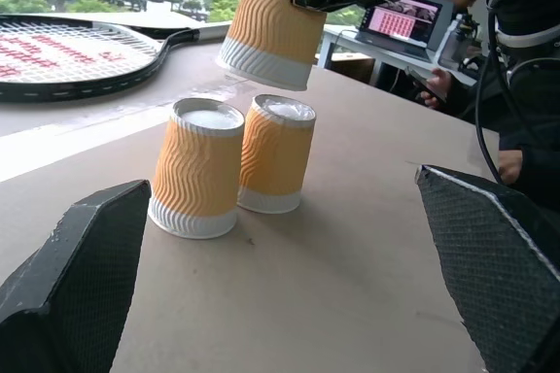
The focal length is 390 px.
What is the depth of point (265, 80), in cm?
31.2
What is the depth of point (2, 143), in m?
0.32
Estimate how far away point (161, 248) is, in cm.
26.0
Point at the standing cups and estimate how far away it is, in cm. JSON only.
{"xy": [195, 168], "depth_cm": 25.6}
